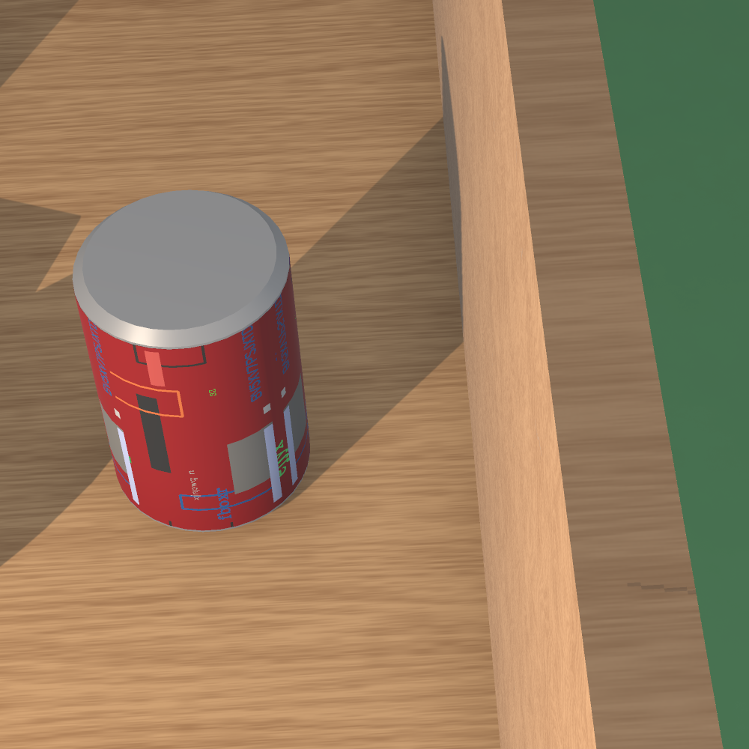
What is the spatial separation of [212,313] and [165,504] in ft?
0.316

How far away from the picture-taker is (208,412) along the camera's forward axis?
687mm

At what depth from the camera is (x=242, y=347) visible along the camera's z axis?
67.1cm

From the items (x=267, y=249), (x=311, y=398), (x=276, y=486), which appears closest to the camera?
(x=267, y=249)

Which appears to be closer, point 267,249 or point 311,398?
point 267,249

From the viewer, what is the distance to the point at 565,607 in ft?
1.199

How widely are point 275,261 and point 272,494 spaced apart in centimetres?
10.0

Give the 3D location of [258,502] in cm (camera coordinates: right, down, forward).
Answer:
(-4.2, 4.7, 73.4)

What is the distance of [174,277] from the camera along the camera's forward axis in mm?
676

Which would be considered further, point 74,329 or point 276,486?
point 74,329

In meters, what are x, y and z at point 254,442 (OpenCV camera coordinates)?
(-0.042, 0.024, 0.709)

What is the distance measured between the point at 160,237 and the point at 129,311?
0.115ft

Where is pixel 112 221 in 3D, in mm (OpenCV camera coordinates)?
(-90, -53, 695)

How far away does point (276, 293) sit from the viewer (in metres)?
0.674

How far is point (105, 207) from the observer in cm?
85.8

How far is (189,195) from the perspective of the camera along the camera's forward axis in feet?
2.302

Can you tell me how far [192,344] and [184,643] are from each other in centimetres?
11.6

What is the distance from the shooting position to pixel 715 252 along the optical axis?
1.846 metres

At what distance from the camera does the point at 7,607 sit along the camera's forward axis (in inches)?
28.54

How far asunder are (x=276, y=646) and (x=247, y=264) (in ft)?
0.448

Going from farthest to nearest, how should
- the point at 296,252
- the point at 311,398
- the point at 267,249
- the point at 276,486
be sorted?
1. the point at 296,252
2. the point at 311,398
3. the point at 276,486
4. the point at 267,249

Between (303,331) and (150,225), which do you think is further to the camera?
(303,331)

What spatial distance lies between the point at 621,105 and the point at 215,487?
52.54 inches
